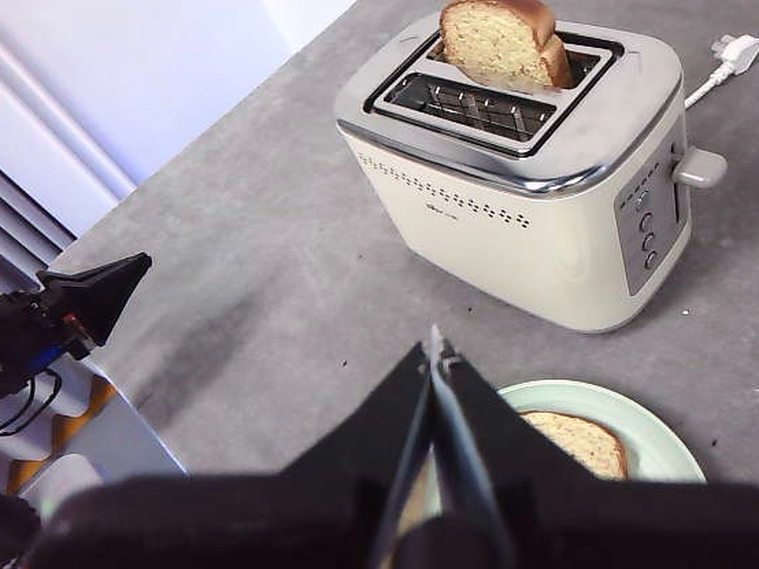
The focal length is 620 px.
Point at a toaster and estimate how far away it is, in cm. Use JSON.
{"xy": [543, 195], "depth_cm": 36.3}
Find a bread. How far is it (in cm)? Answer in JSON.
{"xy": [498, 30], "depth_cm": 43.3}
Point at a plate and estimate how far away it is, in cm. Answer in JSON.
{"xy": [659, 458], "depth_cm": 41.2}
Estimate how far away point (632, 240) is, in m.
0.409
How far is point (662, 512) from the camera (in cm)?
5.5
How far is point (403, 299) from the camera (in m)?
0.574
